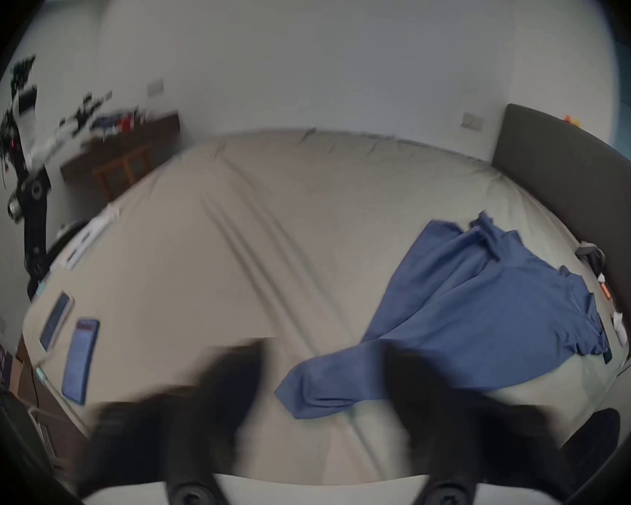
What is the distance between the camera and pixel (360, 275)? 327 mm
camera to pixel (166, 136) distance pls 1041 mm
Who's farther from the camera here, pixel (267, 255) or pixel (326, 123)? pixel (326, 123)
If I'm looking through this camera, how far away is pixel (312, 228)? 411 mm
